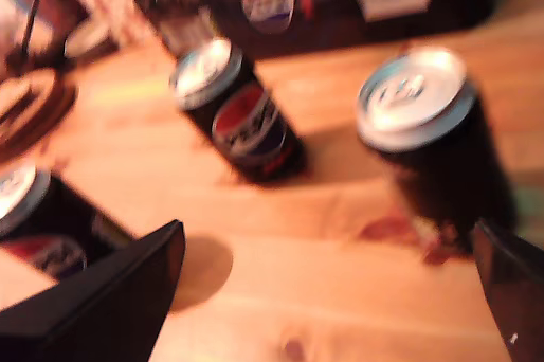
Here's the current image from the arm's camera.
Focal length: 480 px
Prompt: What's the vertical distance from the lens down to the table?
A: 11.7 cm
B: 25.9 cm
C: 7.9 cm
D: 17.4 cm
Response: B

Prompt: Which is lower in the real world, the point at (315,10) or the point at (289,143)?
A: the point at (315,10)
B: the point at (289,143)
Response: B

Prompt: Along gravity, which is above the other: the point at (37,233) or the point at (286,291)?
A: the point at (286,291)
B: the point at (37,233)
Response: B

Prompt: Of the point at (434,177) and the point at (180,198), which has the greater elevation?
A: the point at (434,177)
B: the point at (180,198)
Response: A

